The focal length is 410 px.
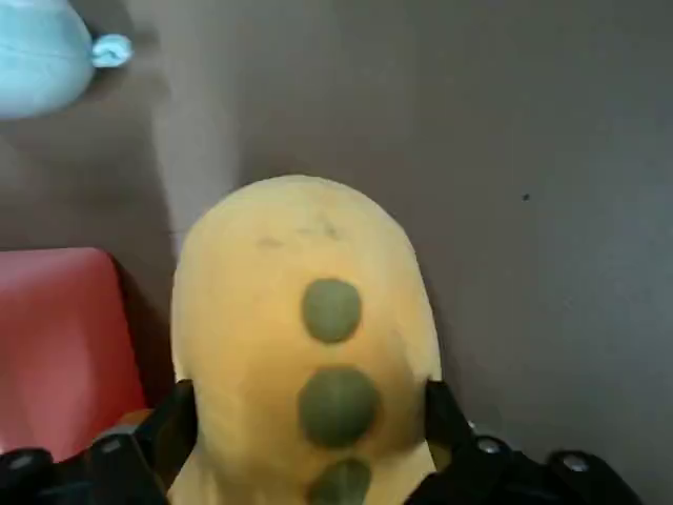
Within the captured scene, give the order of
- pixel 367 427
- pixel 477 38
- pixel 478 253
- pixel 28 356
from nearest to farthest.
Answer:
1. pixel 367 427
2. pixel 28 356
3. pixel 477 38
4. pixel 478 253

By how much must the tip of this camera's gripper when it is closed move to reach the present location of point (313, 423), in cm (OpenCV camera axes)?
(0.1, 0.0, -3.1)

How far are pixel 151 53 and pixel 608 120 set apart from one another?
227mm

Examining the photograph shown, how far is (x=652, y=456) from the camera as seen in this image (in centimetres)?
25.4

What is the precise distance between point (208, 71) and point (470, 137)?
13.4 centimetres

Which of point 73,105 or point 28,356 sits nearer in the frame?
point 28,356

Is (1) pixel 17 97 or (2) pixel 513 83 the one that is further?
(2) pixel 513 83

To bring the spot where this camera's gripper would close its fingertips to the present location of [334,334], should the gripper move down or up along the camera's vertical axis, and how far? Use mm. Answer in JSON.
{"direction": "up", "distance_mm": 27}

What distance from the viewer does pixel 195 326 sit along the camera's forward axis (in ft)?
0.448

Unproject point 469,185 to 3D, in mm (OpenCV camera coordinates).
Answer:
(68, -38, 211)

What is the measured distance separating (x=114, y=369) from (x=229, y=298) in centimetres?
12.1

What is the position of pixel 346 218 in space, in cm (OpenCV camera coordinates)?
(0.3, -1.4, 14.0)

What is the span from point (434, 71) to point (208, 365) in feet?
0.549

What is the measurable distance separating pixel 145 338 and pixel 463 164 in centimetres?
20.2

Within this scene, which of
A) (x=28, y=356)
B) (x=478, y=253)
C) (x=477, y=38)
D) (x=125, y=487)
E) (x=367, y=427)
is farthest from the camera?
(x=478, y=253)

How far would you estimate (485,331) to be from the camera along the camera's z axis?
9.18 inches

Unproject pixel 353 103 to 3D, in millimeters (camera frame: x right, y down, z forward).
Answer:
(8, -77, 202)

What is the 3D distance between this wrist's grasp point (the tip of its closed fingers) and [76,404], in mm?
108

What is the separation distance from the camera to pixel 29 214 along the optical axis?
8.63 inches

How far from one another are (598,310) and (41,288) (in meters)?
0.274

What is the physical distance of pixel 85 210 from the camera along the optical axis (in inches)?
8.59

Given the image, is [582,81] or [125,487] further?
[582,81]

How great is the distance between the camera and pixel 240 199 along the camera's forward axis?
5.74 inches

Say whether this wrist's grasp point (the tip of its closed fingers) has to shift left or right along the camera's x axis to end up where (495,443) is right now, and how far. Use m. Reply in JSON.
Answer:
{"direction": "right", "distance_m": 0.046}

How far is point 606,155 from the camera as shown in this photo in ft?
0.675

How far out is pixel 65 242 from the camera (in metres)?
0.223

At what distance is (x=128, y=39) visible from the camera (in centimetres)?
19.5
